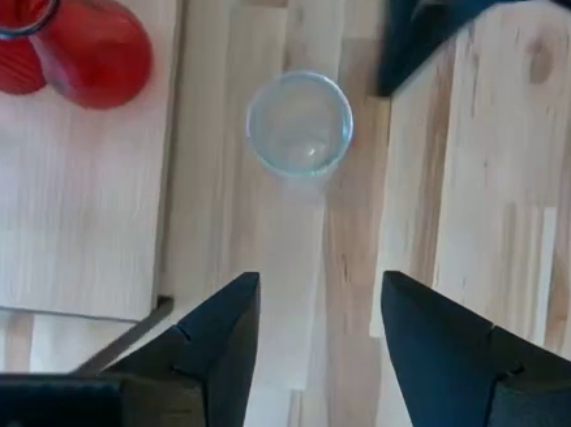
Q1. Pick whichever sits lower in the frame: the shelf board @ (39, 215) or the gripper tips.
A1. The gripper tips.

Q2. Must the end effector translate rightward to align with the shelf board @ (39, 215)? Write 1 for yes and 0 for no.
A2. 0

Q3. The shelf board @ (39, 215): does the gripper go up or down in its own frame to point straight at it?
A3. Down.

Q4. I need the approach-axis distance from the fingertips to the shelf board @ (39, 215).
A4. 6.9 inches.

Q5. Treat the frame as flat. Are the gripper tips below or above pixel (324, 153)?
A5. Below.

